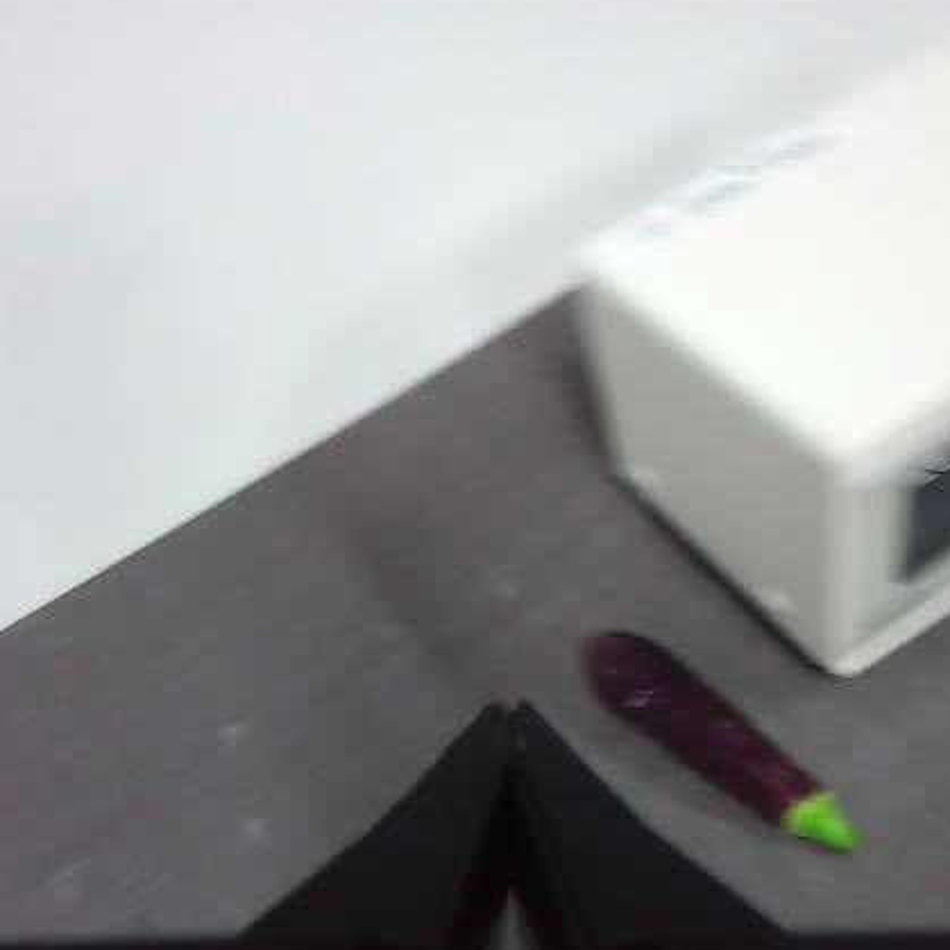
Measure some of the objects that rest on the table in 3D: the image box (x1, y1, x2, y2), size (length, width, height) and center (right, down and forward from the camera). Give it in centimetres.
- purple eggplant: [587, 633, 857, 850]; [16.6, 4.0, 3.8]; [12.7, 14.4, 54.3] cm

